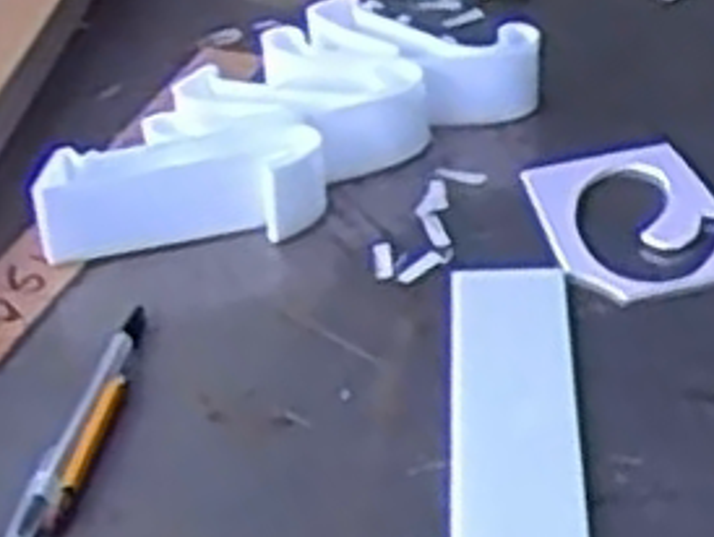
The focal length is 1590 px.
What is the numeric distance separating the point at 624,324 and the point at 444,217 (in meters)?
0.111

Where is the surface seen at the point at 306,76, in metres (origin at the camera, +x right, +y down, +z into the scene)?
(-0.025, -0.095, 0.796)

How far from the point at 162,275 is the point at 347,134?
112mm

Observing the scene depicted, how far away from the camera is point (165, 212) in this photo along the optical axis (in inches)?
28.87

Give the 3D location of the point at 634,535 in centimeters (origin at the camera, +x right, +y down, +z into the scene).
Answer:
(10.2, 9.8, 57.9)

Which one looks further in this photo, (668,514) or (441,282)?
(441,282)

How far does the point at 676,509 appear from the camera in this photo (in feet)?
1.930

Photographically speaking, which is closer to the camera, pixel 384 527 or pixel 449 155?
pixel 384 527

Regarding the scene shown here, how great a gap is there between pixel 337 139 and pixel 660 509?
25.8 centimetres

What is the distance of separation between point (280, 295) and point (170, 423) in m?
0.096

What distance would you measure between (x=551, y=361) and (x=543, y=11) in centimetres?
31.6

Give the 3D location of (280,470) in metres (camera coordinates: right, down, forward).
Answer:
(-0.030, 0.078, 0.618)

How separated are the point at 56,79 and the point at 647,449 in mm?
398

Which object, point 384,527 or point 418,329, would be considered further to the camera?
point 418,329

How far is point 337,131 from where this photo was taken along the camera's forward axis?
0.755 metres

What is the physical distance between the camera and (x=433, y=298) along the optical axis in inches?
27.79

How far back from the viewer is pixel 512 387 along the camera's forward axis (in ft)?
2.104

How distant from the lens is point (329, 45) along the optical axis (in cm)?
81.5

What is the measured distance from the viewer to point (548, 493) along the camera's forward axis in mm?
591

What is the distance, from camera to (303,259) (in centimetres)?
73.8

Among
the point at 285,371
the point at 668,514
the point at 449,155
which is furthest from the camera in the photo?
the point at 449,155

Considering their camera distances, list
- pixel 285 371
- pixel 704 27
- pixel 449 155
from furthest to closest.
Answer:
pixel 704 27, pixel 449 155, pixel 285 371

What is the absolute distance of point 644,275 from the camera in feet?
2.316
